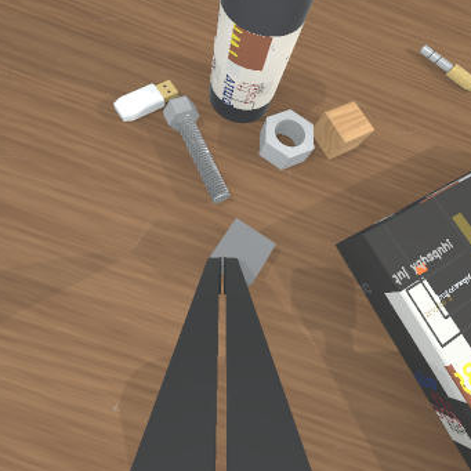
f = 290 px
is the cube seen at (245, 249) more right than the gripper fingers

Yes

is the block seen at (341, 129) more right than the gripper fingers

Yes

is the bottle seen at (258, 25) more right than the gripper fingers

Yes

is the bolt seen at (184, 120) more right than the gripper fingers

No

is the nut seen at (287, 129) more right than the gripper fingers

Yes

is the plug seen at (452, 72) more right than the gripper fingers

Yes

